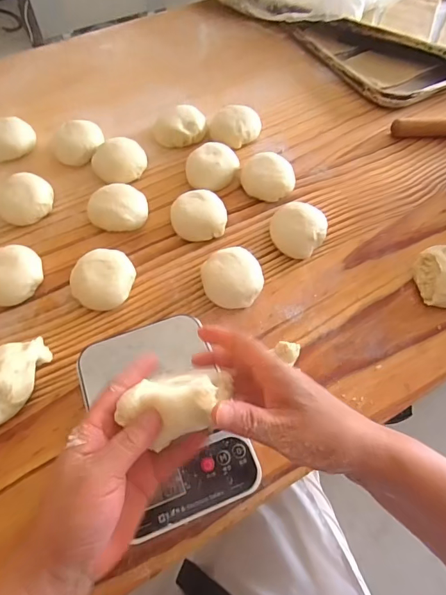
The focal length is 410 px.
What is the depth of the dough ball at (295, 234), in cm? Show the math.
Opposite edges: (269, 229), (327, 229)
Physical size ≈ 6.9 cm
Size in the image = 327 - 269 = 58 px
Distance from the camera = focal length · physical size / size in the image = 410 · 6.9 / 58 = 48.8 cm
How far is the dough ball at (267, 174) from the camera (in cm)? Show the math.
Opposite edges: (239, 177), (295, 177)
Physical size ≈ 7.0 cm
Size in the image = 295 - 239 = 56 px
Distance from the camera = focal length · physical size / size in the image = 410 · 7.0 / 56 = 51.2 cm
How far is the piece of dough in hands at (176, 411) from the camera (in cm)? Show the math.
Opposite edges: (119, 426), (232, 378)
Physical size ≈ 8.4 cm
Size in the image = √((232 - 119)² + (426 - 378)²) = 123 px
Distance from the camera = focal length · physical size / size in the image = 410 · 8.4 / 123 = 28.0 cm
